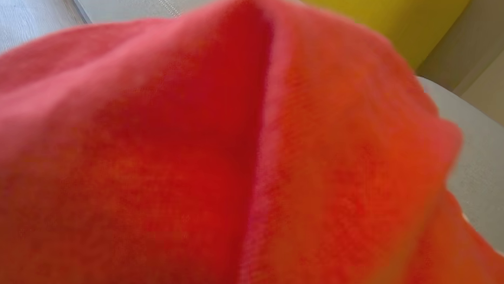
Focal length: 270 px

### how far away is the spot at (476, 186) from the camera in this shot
about 0.308 metres

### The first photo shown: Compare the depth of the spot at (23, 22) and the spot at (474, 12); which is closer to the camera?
the spot at (474, 12)

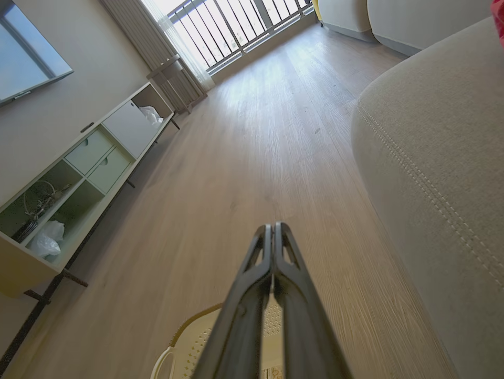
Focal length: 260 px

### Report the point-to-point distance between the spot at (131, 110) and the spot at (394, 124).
about 2.081 metres

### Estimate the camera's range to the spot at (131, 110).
about 2.022 metres

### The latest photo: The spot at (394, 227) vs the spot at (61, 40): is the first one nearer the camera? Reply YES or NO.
YES

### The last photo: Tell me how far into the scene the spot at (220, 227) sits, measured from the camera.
about 1.022 metres

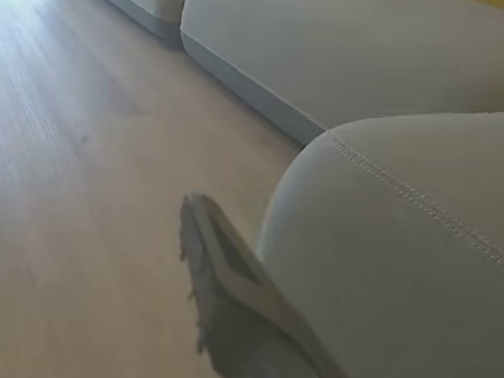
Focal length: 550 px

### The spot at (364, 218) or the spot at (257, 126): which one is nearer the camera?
the spot at (364, 218)

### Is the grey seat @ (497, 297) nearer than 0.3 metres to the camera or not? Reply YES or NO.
NO

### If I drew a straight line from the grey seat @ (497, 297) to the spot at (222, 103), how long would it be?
about 1.161 metres

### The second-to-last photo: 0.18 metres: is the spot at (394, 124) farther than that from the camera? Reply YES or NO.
YES

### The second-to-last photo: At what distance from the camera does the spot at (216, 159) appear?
about 1.547 metres

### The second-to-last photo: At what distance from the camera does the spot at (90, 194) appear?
about 1.542 metres

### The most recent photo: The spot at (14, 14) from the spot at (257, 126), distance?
about 1.128 metres

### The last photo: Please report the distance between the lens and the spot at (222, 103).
about 1.599 metres

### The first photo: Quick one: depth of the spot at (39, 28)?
about 0.887 metres

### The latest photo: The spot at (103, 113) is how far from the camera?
about 1.377 metres

